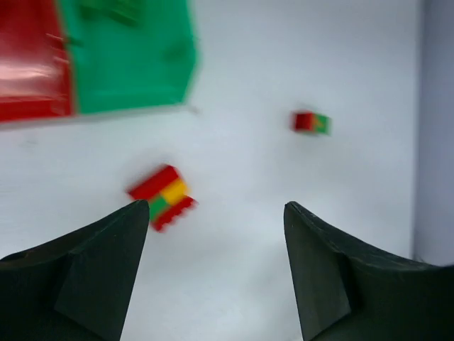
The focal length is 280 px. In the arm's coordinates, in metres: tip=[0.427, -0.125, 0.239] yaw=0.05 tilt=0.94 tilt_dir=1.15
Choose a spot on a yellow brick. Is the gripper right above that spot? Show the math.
Yellow brick: at (175, 191)
Going straight down, the gripper lands at: (124, 175)
Gap right in the image ≈ 0.054 m
Gap up in the image ≈ -0.019 m
Image right, in the arm's axes = (cos(yaw), sin(yaw)) = (cos(0.05), sin(0.05)) = (0.999, 0.050)
Image up, in the arm's axes = (-sin(yaw), cos(yaw)) = (-0.050, 0.999)
Move = gap right * image right + gap up * image up = 0.054 * (0.999, 0.050) + (-0.019) * (-0.050, 0.999) = (0.055, -0.016) m
Goal = tip + move = (0.427, -0.125) + (0.055, -0.016) = (0.482, -0.141) m
Distance to move = sqrt(0.055^2 + (-0.016)^2) = 0.057 m
Lined up (within 0.02 m)? 0.057 >= 0.02, so no
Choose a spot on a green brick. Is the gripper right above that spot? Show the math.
Green brick: at (158, 205)
Going straight down, the gripper lands at: (124, 175)
Gap right in the image ≈ 0.032 m
Gap up in the image ≈ -0.035 m
Image right, in the arm's axes = (cos(yaw), sin(yaw)) = (cos(0.05), sin(0.05)) = (0.999, 0.050)
Image up, in the arm's axes = (-sin(yaw), cos(yaw)) = (-0.050, 0.999)
Move = gap right * image right + gap up * image up = 0.032 * (0.999, 0.050) + (-0.035) * (-0.050, 0.999) = (0.034, -0.033) m
Goal = tip + move = (0.427, -0.125) + (0.034, -0.033) = (0.461, -0.158) m
Distance to move = sqrt(0.034^2 + (-0.033)^2) = 0.047 m
Lined up (within 0.02 m)? 0.047 >= 0.02, so no
